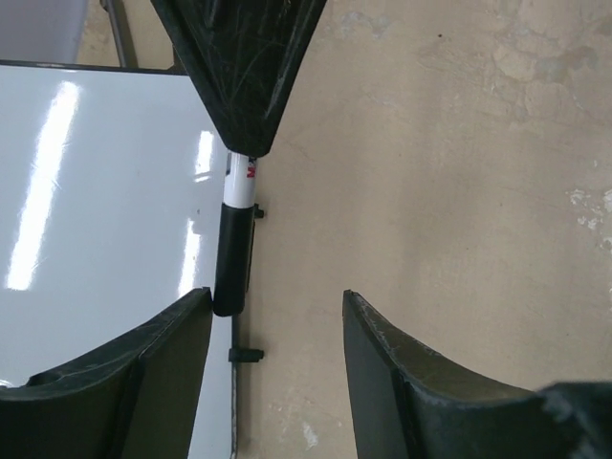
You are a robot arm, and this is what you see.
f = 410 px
(1) How do the surface at (x=232, y=80) and the surface at (x=607, y=75) compare, which is closer to the camera?
Solution: The surface at (x=232, y=80).
(2) Could you estimate how far the surface at (x=581, y=304) is from the camera?
Solution: 33.8 cm.
(3) What's nearer the camera in this picture, the surface at (x=301, y=245) or the surface at (x=526, y=284)?
Solution: The surface at (x=526, y=284).
